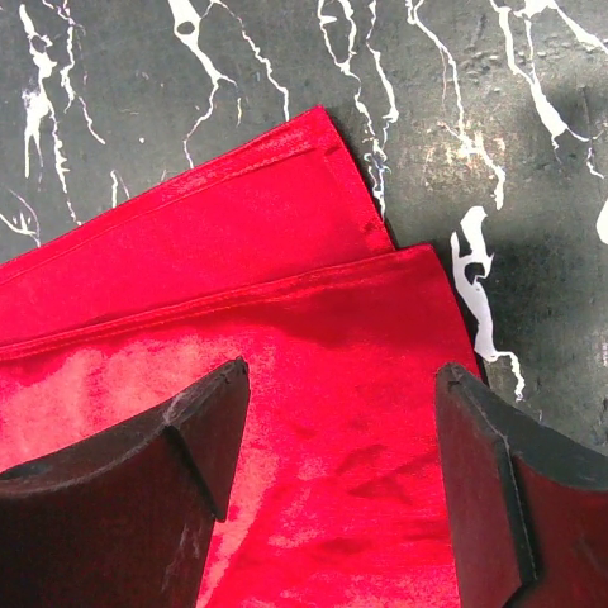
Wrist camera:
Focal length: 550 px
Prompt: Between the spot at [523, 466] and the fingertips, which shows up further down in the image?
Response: the spot at [523, 466]

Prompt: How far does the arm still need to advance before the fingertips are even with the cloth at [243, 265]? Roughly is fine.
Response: 6 cm

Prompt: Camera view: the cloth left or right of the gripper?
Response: left

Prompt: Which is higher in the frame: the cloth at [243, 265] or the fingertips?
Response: the cloth at [243, 265]

